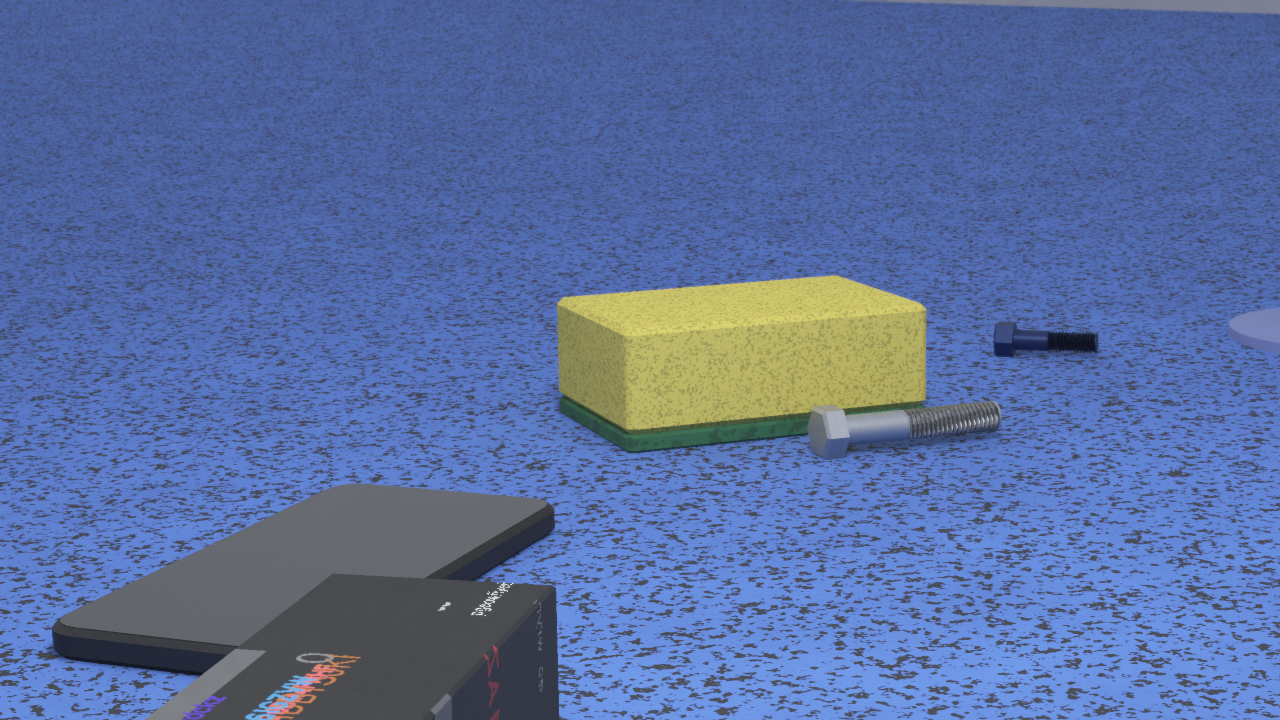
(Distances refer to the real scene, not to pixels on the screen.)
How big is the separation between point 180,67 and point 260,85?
276mm

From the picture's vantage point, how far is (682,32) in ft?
9.592

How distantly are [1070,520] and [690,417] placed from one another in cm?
14.4

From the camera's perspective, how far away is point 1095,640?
1.909 feet

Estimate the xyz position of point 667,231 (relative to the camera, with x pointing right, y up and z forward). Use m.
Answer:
(0.014, 0.067, 1.271)

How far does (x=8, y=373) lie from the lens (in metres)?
0.927

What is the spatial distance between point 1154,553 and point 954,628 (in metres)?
0.089

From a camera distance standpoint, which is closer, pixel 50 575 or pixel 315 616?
pixel 315 616

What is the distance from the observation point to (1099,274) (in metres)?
1.112

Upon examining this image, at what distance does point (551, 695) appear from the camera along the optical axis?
1.659ft

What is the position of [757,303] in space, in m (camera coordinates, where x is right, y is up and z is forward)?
(0.039, 0.019, 0.815)

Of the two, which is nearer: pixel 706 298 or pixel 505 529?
pixel 505 529

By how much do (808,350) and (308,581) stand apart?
236 millimetres

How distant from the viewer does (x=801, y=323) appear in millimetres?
792

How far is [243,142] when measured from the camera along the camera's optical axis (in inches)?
68.95

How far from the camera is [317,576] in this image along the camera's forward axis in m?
0.618

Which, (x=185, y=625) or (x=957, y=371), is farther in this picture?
(x=957, y=371)
